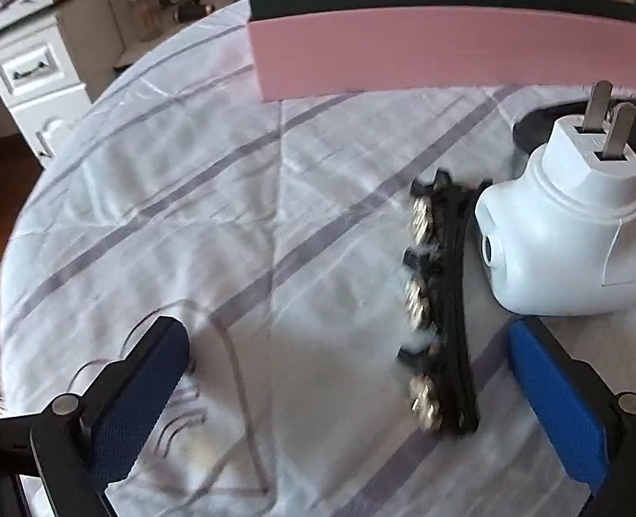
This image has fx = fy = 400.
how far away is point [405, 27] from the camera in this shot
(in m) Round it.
about 0.16 metres
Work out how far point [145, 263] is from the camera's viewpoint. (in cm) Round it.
about 14 centimetres
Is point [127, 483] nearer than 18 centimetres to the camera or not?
yes
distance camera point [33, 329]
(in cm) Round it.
about 12 centimetres
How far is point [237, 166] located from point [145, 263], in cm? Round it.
about 6 centimetres
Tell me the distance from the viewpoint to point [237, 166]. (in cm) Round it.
about 16 centimetres
